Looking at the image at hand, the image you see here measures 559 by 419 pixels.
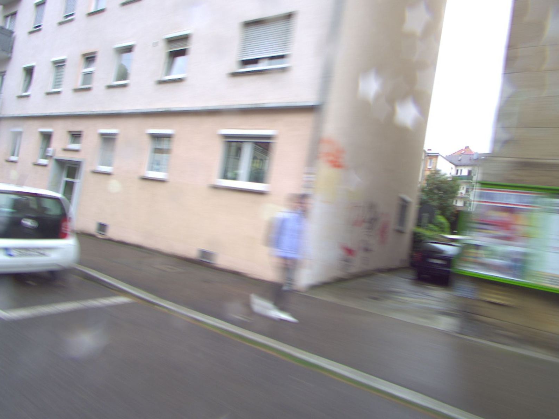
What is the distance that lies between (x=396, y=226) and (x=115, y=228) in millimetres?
9813

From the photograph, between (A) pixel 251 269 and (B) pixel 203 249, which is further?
(B) pixel 203 249

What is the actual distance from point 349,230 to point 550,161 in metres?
4.71

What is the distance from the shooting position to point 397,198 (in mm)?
12567

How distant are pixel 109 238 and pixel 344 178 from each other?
7335 millimetres

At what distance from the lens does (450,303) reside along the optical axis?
26.8 ft

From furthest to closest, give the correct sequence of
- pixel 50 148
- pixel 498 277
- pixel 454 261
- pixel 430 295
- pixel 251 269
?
pixel 50 148 > pixel 454 261 > pixel 430 295 > pixel 251 269 > pixel 498 277

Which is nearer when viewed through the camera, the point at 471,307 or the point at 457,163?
the point at 471,307

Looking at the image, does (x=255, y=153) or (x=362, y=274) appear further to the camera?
(x=362, y=274)

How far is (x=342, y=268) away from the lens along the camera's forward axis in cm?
887

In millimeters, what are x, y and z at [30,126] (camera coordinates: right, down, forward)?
(-10153, -3266, 14513)

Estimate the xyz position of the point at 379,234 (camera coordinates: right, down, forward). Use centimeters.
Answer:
(326, 80, 1116)

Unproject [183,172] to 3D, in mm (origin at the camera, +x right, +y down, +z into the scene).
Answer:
(-2545, -939, 9290)

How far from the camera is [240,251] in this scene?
313 inches

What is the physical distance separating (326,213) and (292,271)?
2.86 m

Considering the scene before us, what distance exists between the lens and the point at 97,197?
11283 millimetres

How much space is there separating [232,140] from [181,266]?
3.17 metres

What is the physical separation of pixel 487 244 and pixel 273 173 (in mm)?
4362

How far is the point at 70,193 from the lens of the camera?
44.9 ft

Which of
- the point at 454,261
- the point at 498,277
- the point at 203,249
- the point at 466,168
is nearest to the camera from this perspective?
the point at 498,277

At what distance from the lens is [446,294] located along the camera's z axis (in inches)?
371

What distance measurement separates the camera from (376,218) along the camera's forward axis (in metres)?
10.7

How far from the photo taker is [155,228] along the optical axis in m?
9.62
